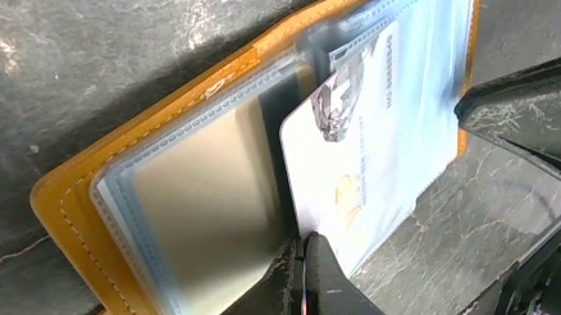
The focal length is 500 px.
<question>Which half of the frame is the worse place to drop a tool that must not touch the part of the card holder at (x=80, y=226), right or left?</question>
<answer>left</answer>
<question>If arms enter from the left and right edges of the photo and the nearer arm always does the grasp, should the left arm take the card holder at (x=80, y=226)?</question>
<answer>yes</answer>
